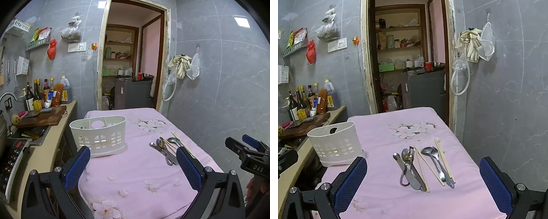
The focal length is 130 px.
### Quick one: depth of the peeler at column 408, row 157? Round it. Tell me briefly.
39 cm or so.

### Can you tell how far the pink flowered tablecloth at column 403, row 201 is from the camera? Round it. Tell me briefly.
About 24 cm.

### Looking at this photo, what's the depth of the doorway at column 407, row 60? Round it. Tell me briefly.
About 222 cm from the camera.

### Range to the point at column 347, row 201? Round it. Tell me briefly.
The depth is 7 cm.

### Which is the far one, the grey tiled wall at column 529, row 103 or the white slotted utensil caddy at column 334, row 144? Tell me briefly.
It would be the grey tiled wall.

